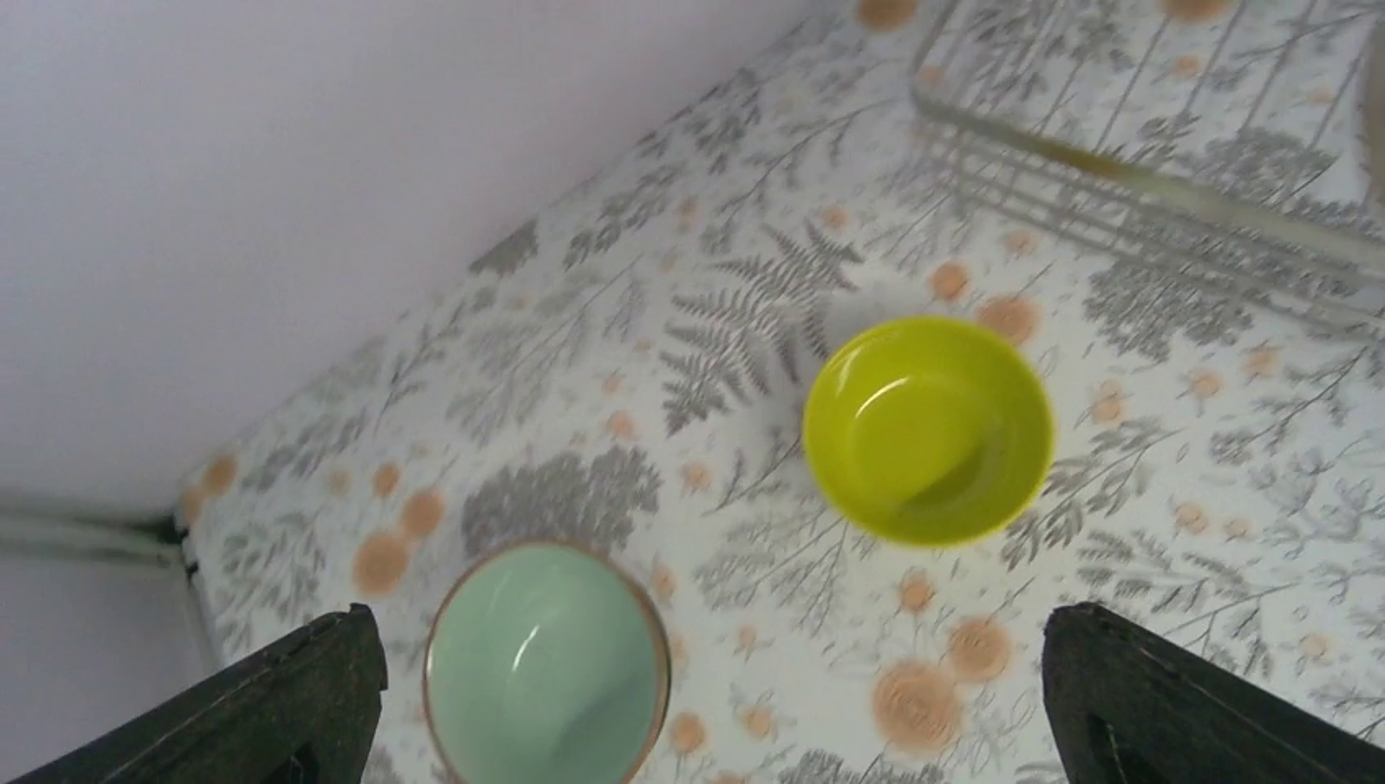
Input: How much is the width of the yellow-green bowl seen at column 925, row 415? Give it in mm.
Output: 113 millimeters
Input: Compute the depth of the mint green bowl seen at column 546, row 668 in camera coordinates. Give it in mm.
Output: 354 millimeters
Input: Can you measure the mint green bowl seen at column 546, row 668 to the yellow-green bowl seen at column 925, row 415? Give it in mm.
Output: 233 millimeters
